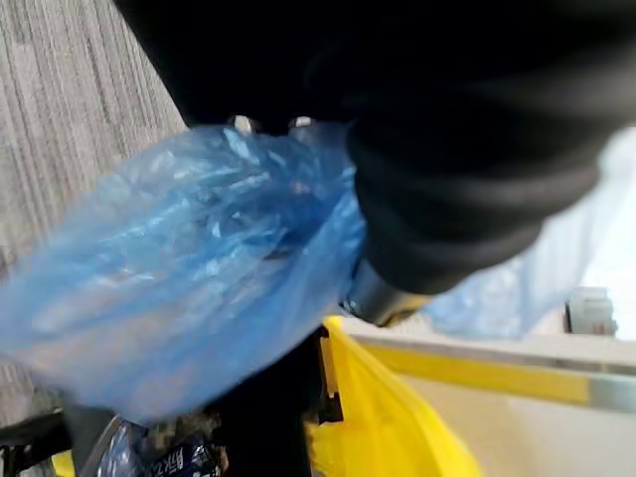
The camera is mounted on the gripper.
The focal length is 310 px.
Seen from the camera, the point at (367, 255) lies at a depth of 8.5 cm.
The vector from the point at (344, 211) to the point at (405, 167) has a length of 4.6 cm.
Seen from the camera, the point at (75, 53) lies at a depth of 55.9 cm.
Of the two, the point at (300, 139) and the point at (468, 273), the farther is the point at (300, 139).
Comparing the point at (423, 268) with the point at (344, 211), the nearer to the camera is the point at (423, 268).
